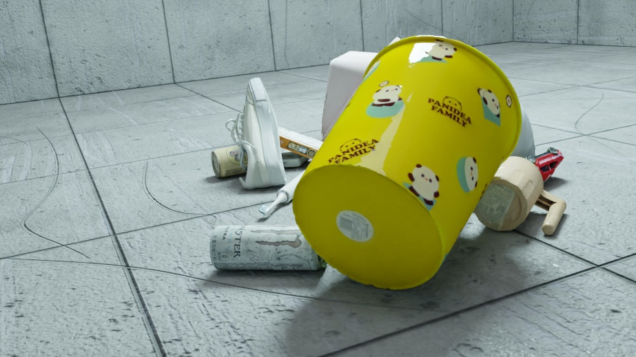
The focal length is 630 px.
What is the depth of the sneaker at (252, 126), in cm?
122.7
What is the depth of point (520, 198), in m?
0.870
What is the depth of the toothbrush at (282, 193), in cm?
110.4
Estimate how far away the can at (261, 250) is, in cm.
81.6
